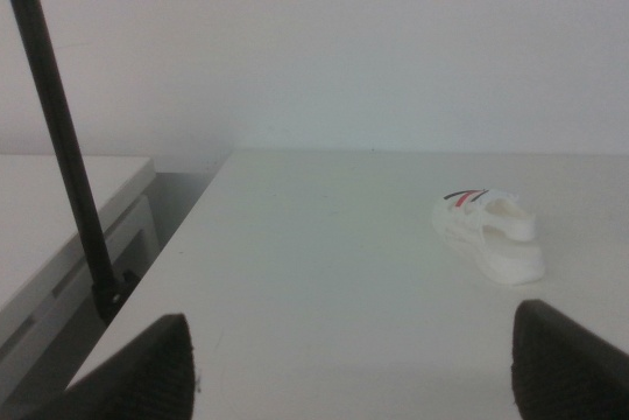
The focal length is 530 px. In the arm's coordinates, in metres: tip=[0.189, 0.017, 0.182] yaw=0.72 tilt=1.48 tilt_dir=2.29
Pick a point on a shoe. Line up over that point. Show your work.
Shoe: at (489, 232)
Where the gripper would land: below the image
Gap right in the image ≈ 0.115 m
Gap up in the image ≈ 0.272 m
Image right, in the arm's axes = (cos(yaw), sin(yaw)) = (cos(0.72), sin(0.72)) = (0.752, 0.659)
Image up, in the arm's axes = (-sin(yaw), cos(yaw)) = (-0.659, 0.752)
Move = gap right * image right + gap up * image up = 0.115 * (0.752, 0.659) + 0.272 * (-0.659, 0.752) = (-0.093, 0.280) m
Target = tip + move = (0.189, 0.017) + (-0.093, 0.280) = (0.096, 0.297) m
Length of the move = sqrt((-0.093)^2 + 0.280^2) = 0.295 m
Lined up before moving (within 0.02 m)? 0.295 >= 0.02, so no
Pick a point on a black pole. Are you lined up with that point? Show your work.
Black pole: at (72, 163)
Where the gripper would land: below the image
Gap right in the image ≈ -0.219 m
Gap up in the image ≈ 0.310 m
Image right, in the arm's axes = (cos(yaw), sin(yaw)) = (cos(0.72), sin(0.72)) = (0.752, 0.659)
Image up, in the arm's axes = (-sin(yaw), cos(yaw)) = (-0.659, 0.752)
Move = gap right * image right + gap up * image up = -0.219 * (0.752, 0.659) + 0.310 * (-0.659, 0.752) = (-0.369, 0.089) m
Target = tip + move = (0.189, 0.017) + (-0.369, 0.089) = (-0.180, 0.106) m
Length of the move = sqrt((-0.369)^2 + 0.089^2) = 0.380 m
Lined up (within 0.02 m)? 0.380 >= 0.02, so no
